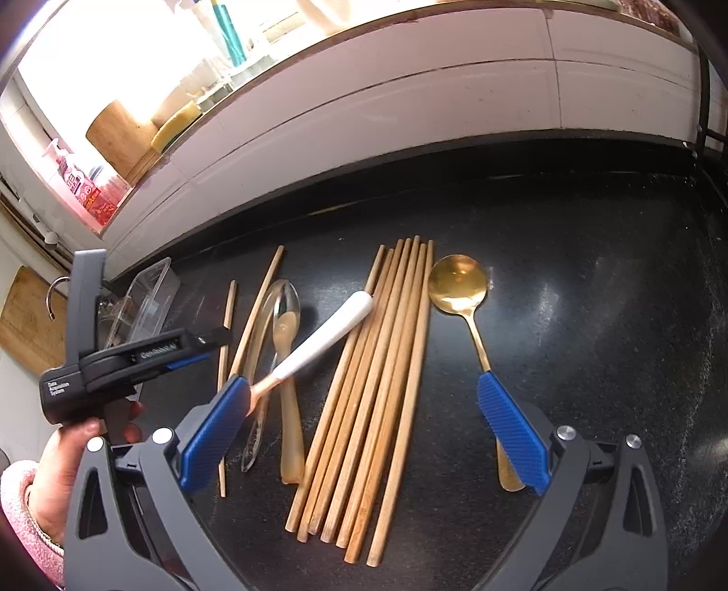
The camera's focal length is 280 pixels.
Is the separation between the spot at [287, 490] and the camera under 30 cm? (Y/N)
Y
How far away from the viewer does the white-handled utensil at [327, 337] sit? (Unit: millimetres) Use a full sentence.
The white-handled utensil at [327, 337] has a depth from the camera of 197 mm.
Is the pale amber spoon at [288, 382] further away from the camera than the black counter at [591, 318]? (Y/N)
Y
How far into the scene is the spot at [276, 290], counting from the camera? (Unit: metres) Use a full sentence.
In this image, the depth of the spot at [276, 290] is roughly 0.249 m.
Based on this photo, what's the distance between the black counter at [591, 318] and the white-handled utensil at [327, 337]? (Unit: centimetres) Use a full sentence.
distance from the black counter at [591, 318] to the white-handled utensil at [327, 337] is roughly 18.5 cm
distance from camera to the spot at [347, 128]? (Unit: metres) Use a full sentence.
The spot at [347, 128] appears at a camera distance of 0.237 m.
